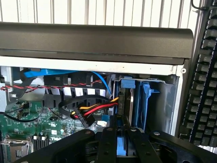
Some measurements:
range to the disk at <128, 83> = 154 millimeters
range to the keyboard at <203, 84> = 269 millimeters
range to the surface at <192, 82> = 283 millimeters
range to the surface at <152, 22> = 290 millimeters
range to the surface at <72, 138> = 92 millimeters
